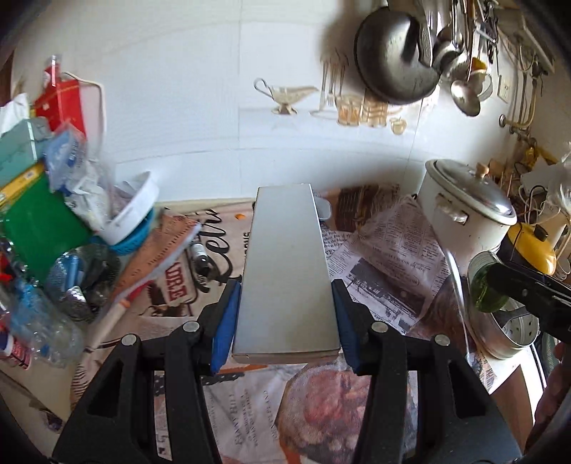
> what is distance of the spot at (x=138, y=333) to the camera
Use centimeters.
Depth: 28 centimeters.
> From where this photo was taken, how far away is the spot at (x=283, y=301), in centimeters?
11 centimeters, roughly.
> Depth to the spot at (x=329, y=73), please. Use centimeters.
Somewhere near 35 centimeters.
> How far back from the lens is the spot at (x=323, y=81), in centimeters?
The depth is 37 centimeters.
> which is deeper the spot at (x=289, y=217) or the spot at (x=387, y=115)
The spot at (x=387, y=115) is further.
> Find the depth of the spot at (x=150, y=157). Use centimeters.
Maybe 41 centimeters.
